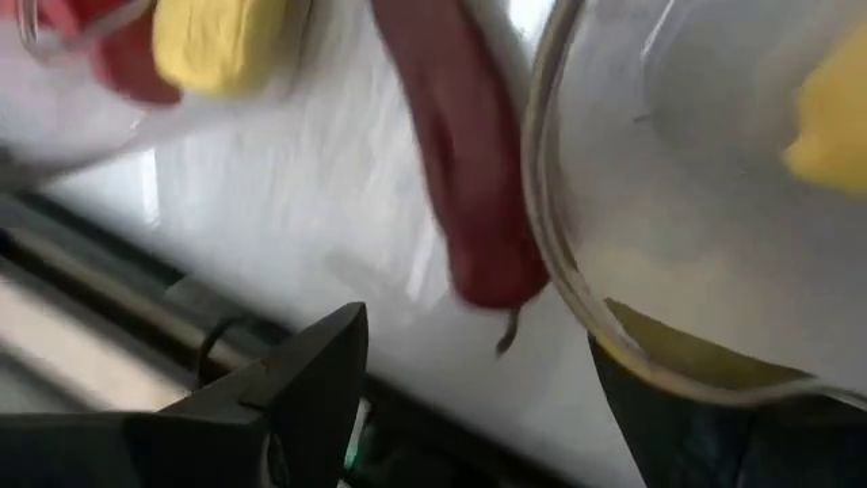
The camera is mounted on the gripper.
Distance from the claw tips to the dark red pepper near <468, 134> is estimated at 5 centimeters.
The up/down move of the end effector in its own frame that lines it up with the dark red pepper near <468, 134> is 4 centimeters up.
